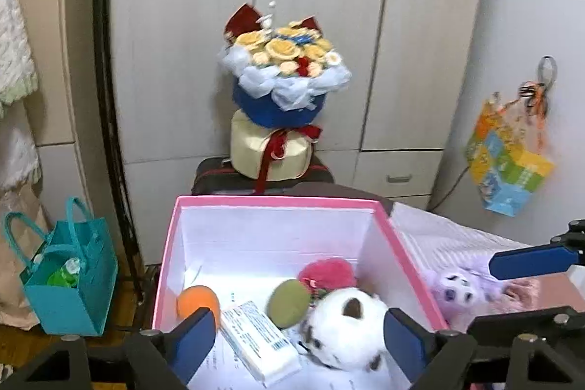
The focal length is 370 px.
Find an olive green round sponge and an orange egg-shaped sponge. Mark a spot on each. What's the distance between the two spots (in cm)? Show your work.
Olive green round sponge: pixel (287, 308), depth: about 34.2 cm
Orange egg-shaped sponge: pixel (197, 297), depth: about 32.0 cm
Difference across the image: about 8.2 cm
Depth difference = 34.2 - 32.0 = 2.2 cm
Total distance = sqrt(difference across the image^2 + depth difference^2) = sqrt(8.2^2 + 2.2^2) = 8.5 cm
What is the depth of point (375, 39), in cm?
89.8
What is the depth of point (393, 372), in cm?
31.8
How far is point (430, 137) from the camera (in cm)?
115.3
